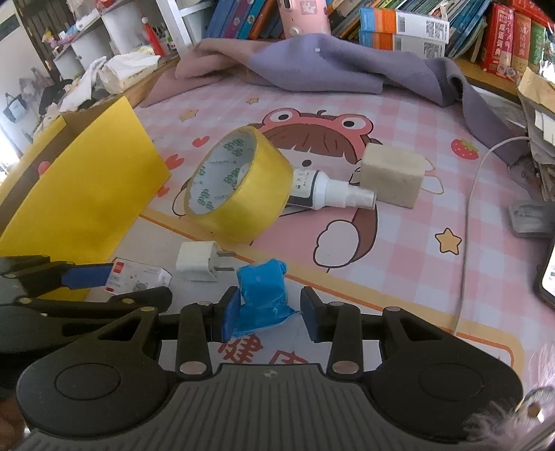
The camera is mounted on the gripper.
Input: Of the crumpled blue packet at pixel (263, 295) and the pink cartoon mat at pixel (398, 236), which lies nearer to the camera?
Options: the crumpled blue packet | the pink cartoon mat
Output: the crumpled blue packet
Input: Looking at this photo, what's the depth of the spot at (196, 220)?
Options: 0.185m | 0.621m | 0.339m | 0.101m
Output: 0.185m
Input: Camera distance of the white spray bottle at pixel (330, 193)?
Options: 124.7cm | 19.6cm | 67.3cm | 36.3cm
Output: 19.6cm
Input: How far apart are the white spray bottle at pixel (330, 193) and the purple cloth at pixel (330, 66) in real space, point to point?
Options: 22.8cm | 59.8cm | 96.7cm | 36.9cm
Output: 22.8cm
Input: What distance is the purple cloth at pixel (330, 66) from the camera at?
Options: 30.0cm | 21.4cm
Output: 30.0cm
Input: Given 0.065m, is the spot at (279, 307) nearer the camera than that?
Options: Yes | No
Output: No
